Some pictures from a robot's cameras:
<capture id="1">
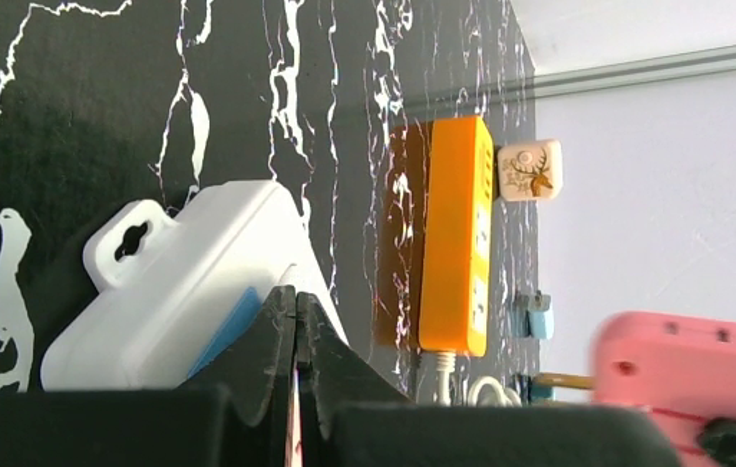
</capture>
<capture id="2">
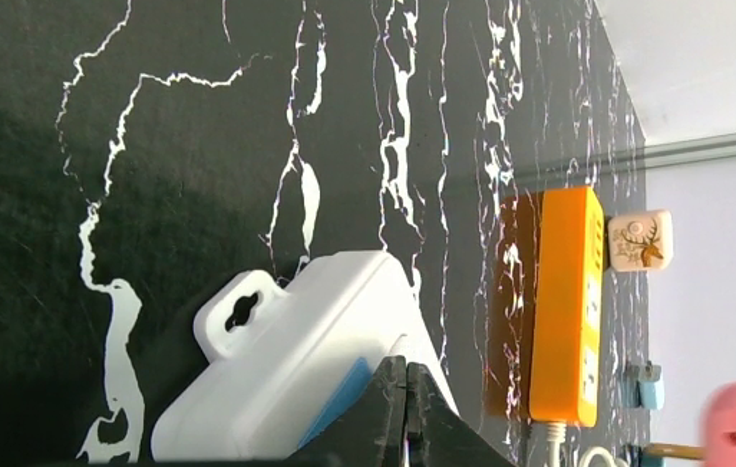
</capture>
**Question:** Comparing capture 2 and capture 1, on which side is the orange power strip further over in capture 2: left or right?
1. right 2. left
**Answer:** 1

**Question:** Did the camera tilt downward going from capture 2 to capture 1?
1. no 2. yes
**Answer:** 2

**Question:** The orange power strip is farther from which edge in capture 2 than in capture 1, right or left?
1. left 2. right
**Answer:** 1

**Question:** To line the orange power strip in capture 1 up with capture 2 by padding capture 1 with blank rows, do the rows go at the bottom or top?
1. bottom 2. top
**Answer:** 2

